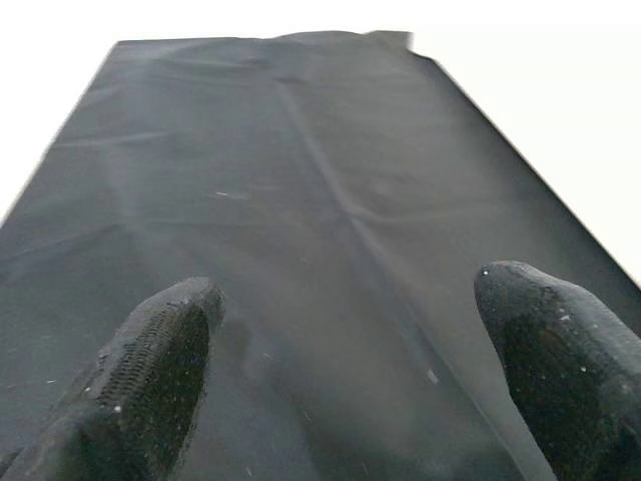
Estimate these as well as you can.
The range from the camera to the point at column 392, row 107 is 35.7 cm.
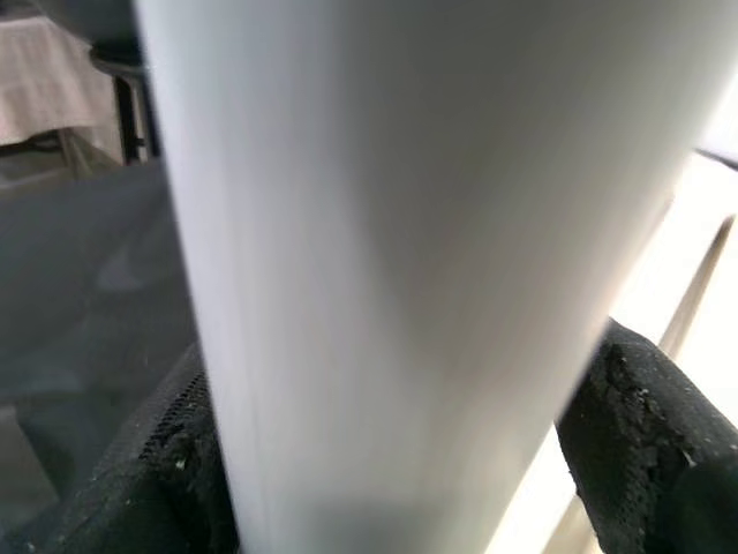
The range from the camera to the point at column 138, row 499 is 5.6 cm.
